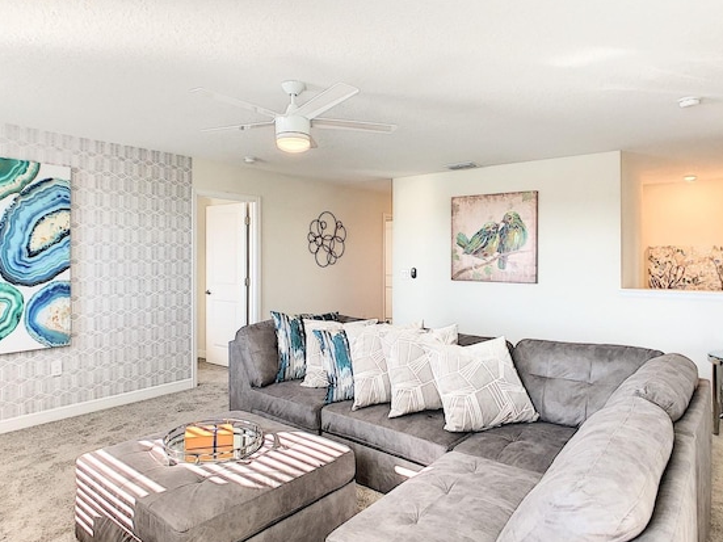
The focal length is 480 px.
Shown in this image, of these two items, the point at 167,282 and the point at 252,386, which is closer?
the point at 252,386

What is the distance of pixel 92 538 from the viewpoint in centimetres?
206

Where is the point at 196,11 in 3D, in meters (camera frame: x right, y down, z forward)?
(-0.71, -1.12, 2.04)

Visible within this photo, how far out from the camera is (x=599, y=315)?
4741 millimetres

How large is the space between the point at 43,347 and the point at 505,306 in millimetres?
4370

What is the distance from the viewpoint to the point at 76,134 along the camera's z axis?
3.92m

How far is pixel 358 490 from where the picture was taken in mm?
2609

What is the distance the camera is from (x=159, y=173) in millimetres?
4572

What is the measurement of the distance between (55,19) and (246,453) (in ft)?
6.89

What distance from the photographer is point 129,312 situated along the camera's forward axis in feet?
14.3

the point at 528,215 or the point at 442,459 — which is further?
the point at 528,215

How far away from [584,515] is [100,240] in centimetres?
423

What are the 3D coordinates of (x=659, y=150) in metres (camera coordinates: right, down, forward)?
(2.81, -1.14, 4.57)

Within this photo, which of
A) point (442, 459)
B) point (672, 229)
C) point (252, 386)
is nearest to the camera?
point (442, 459)

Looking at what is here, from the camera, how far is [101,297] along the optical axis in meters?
4.18

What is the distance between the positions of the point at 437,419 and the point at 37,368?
323 centimetres

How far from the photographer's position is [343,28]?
7.17 feet

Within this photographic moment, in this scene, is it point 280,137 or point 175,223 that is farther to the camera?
point 175,223

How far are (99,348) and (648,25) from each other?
4482mm

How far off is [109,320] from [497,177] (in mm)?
4158

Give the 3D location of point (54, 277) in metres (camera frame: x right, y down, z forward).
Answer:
(-2.48, 0.05, 3.85)

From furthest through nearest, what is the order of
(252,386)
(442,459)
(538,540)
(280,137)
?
(252,386), (280,137), (442,459), (538,540)

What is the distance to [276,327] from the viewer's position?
3463mm
